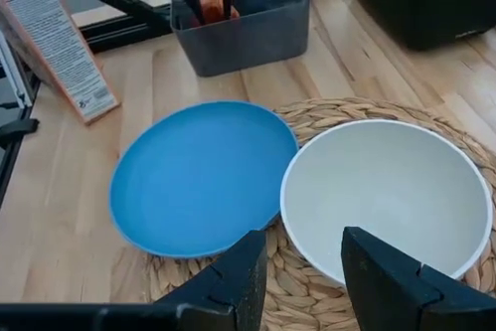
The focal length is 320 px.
Operator: Please find the distance between the blue plate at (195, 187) and the gripper's fingertips. I need it in m.
Robot: 0.259
